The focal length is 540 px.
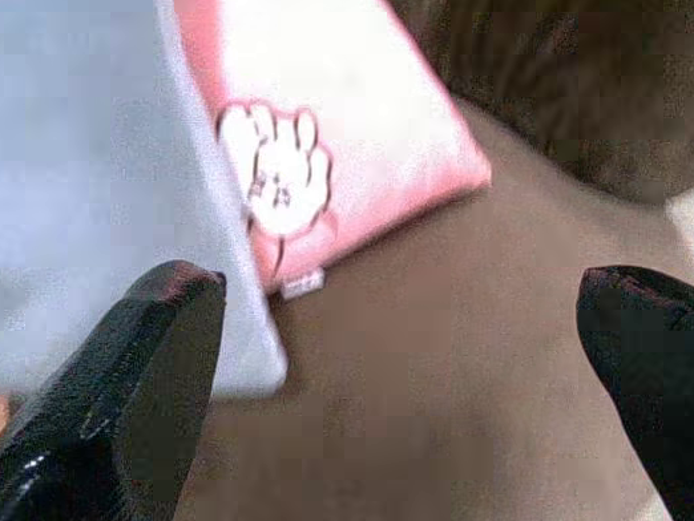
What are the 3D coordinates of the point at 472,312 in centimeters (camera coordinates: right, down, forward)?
(8.8, 3.7, 38.0)

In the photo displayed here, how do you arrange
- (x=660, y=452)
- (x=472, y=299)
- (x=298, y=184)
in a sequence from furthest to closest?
1. (x=472, y=299)
2. (x=298, y=184)
3. (x=660, y=452)

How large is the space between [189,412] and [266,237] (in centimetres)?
23.1

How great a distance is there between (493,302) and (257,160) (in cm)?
19.8

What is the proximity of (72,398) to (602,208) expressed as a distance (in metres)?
0.514

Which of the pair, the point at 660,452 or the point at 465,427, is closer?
the point at 660,452

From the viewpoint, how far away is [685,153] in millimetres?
456

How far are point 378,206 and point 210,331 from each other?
259 millimetres

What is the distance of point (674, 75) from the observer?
0.423 metres

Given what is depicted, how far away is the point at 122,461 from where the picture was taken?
2.45 inches

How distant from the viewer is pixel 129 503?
6.5 centimetres

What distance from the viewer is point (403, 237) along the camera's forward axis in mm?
405

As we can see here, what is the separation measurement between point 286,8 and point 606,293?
276 millimetres

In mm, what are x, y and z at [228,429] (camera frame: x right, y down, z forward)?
(-67, 96, 313)

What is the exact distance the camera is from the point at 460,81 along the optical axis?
55.8 centimetres

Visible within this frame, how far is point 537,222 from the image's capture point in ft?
1.480

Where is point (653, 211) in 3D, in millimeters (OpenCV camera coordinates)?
(300, -47, 518)

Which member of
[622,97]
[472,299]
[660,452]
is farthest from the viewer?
[622,97]

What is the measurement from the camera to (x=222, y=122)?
29.3 centimetres

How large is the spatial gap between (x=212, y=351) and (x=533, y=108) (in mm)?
501

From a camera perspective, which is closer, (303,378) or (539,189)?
(303,378)

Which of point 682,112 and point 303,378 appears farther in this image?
point 682,112

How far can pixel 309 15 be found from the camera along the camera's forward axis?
31.7 cm
